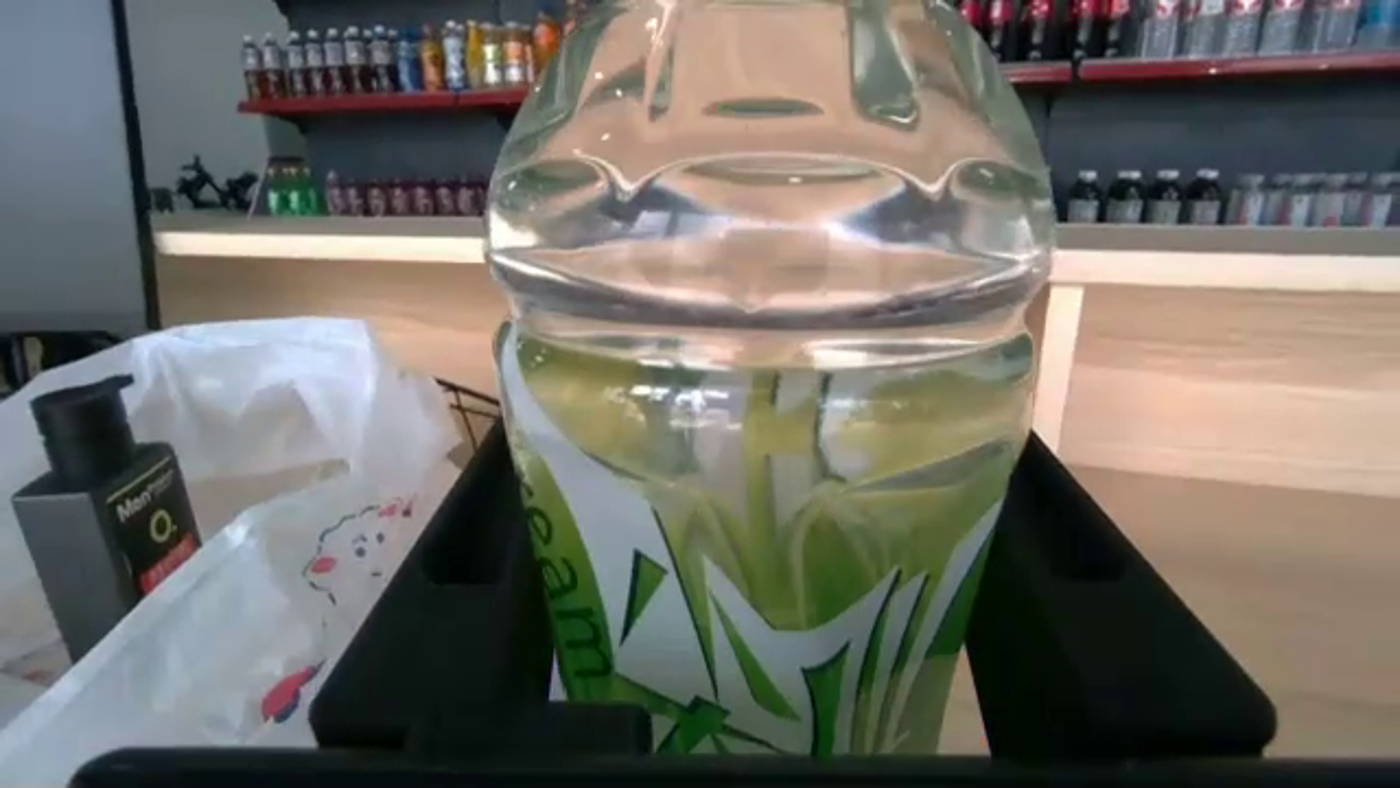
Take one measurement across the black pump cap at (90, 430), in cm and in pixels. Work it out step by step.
True size ≈ 4.3 cm
Endpoints: (80, 387), (102, 478)
Size in the image = √((102 − 80)² + (478 − 387)²) = 94 px
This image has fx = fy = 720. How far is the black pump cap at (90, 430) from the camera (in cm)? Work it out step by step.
Depth = focal length × true size ÷ size in the image = 720 × 4.3 ÷ 94 = 32.9 cm
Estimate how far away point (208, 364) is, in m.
0.485
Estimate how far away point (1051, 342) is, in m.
0.441
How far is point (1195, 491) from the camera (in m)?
0.510
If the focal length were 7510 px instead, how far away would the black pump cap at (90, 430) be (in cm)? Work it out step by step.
Depth = focal length × true size ÷ size in the image = 7510 × 4.3 ÷ 94 = 343.5 cm
